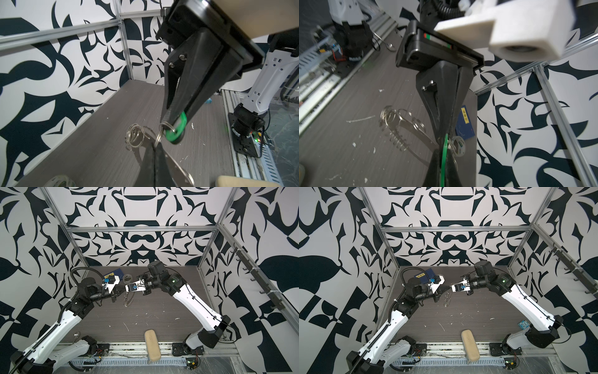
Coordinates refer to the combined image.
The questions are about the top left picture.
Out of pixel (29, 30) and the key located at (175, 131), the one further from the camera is pixel (29, 30).
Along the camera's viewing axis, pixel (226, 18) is 0.086 meters out.
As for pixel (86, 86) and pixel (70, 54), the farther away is pixel (86, 86).
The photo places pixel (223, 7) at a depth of 0.082 meters.
